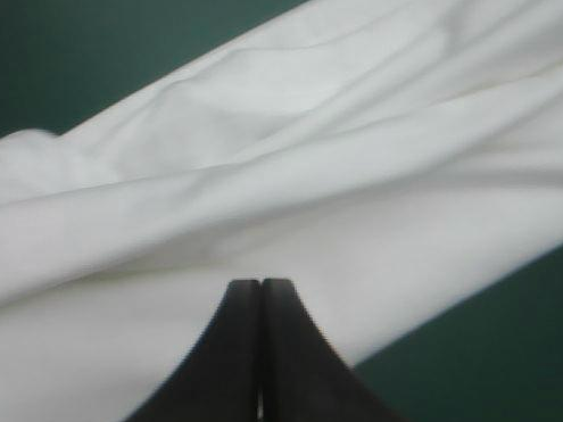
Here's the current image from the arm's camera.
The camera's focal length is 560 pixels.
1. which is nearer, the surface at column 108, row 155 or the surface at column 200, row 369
the surface at column 200, row 369
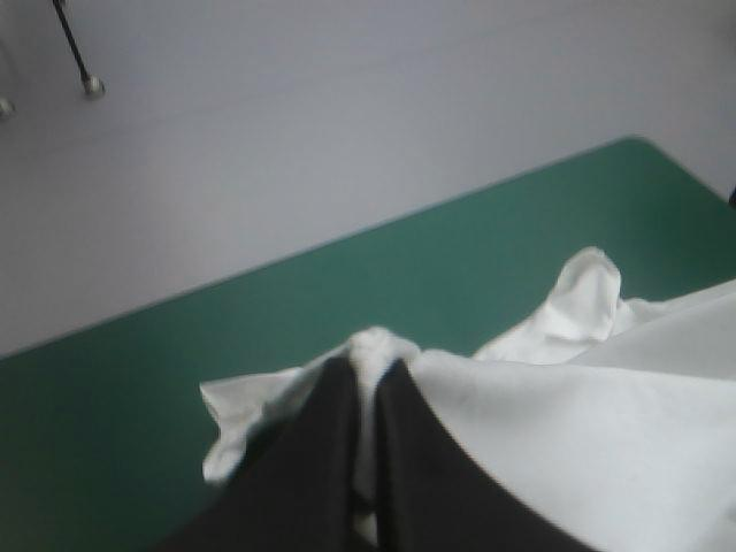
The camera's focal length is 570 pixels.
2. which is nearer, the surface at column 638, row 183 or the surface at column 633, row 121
the surface at column 638, row 183
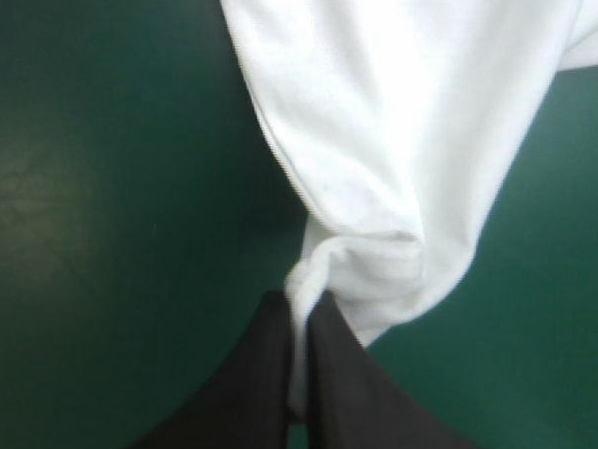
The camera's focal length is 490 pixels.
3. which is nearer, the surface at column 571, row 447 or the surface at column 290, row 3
the surface at column 290, row 3
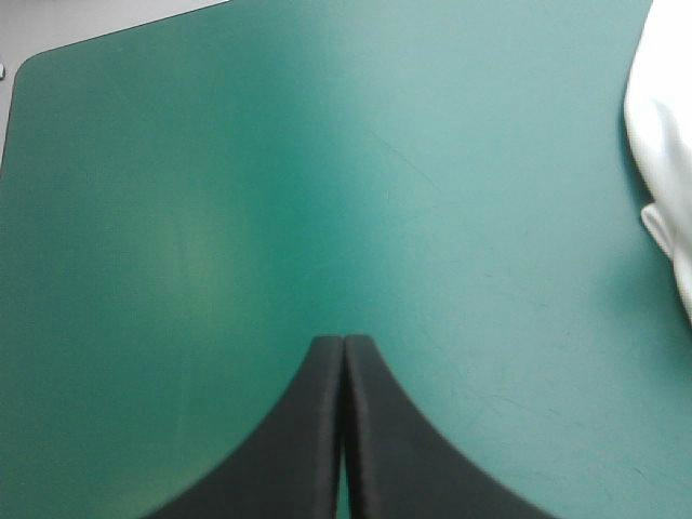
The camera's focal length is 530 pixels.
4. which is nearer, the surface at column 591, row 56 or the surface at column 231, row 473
the surface at column 231, row 473
